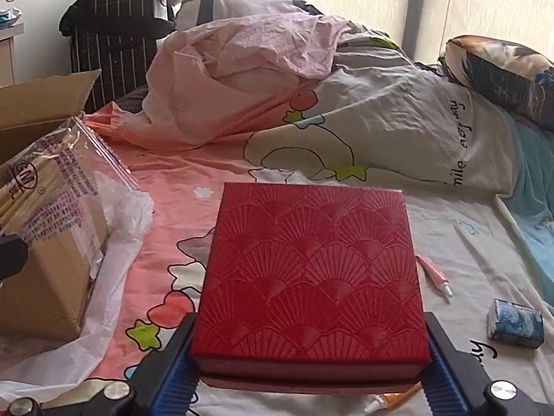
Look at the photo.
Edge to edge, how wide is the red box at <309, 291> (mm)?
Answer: Probably around 65 mm.
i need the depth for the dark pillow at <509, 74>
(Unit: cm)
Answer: 55.0 cm, roughly.
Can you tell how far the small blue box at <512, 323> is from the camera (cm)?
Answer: It's 32.1 cm away.
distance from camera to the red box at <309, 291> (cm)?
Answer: It's 10.2 cm away.
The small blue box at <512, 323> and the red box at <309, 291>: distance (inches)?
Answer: Looks like 12.5 in.
